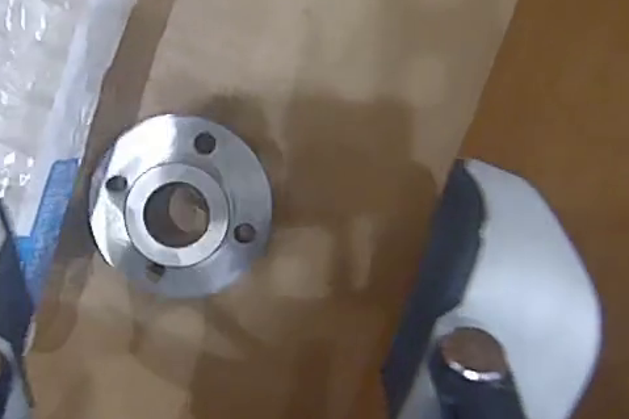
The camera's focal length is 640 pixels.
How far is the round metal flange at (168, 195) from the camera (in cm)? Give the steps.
Physical size ~ 5.7 cm
Endpoints: (109, 149), (252, 261)
Size in the image = sqrt((252 - 109)**2 + (261 - 149)**2) = 182 px
Depth = focal length * physical size / size in the image = 640 * 5.7 / 182 = 20.0 cm
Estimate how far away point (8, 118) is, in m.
0.15
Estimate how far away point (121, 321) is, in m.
0.21
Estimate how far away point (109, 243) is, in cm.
20.2
